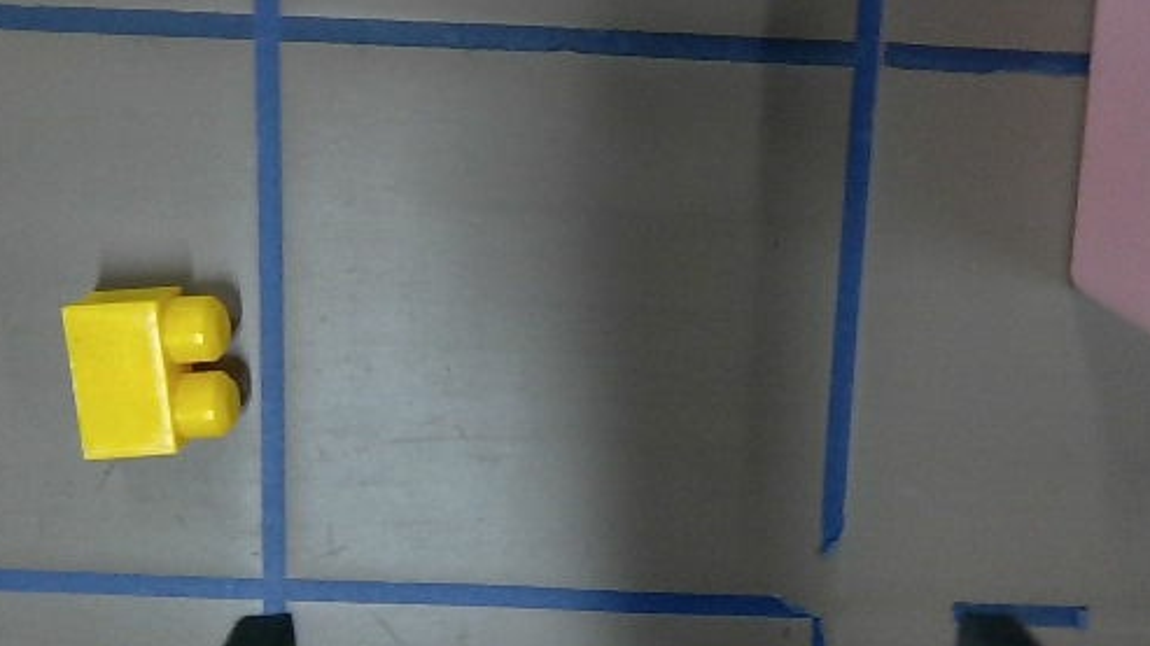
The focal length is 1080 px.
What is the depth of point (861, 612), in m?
0.477
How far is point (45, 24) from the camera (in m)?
0.433
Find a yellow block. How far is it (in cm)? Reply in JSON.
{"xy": [136, 341], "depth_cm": 42.3}
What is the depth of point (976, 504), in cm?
46.9
